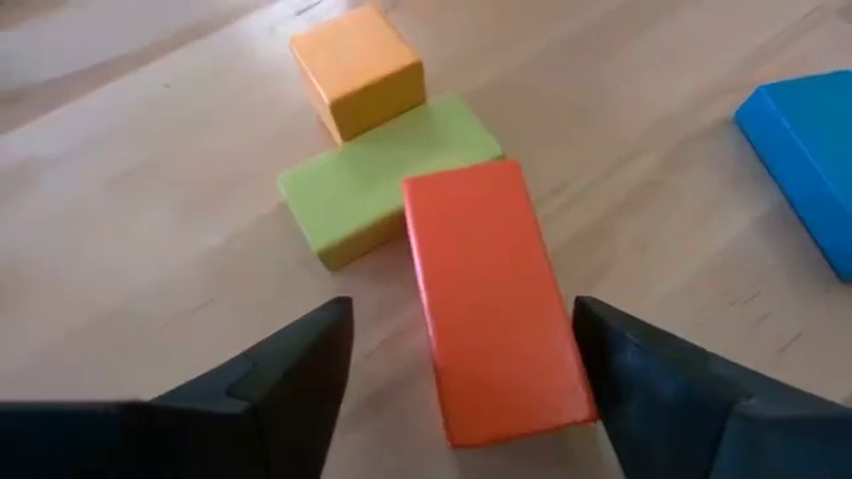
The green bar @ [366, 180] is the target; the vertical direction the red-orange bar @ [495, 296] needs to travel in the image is up.
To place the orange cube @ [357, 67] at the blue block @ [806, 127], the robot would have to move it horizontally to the right in the image.
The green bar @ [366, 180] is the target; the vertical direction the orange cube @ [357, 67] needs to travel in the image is down.
